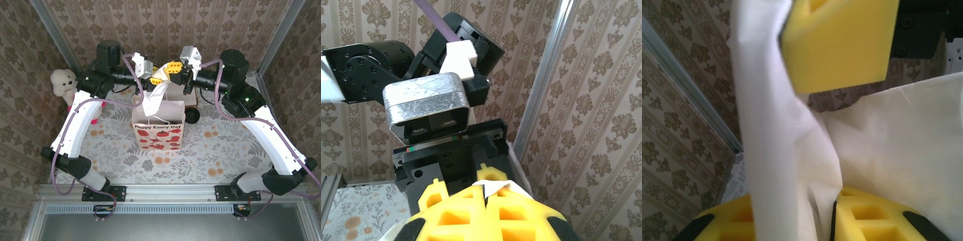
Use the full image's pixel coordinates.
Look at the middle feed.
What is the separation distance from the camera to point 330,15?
505 millimetres

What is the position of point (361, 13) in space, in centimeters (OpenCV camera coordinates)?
(-32.9, -28.9, 52.3)

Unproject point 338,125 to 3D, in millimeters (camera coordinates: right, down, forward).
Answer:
(-467, 18, 627)

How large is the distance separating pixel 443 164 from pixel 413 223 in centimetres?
9.4

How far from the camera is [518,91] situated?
2.677ft

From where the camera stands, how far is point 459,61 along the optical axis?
113 millimetres

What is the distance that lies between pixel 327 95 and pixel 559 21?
744mm

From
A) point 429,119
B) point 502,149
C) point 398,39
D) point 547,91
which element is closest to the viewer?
point 429,119

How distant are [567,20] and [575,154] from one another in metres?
0.479

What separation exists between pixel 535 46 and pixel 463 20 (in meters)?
0.635

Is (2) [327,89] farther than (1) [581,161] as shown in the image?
No

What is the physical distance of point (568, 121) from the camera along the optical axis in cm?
70.8

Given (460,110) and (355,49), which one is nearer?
(460,110)

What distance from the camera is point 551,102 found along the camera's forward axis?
0.783 meters

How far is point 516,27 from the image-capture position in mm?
683

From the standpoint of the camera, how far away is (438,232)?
0.189ft

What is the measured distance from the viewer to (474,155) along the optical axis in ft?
0.481
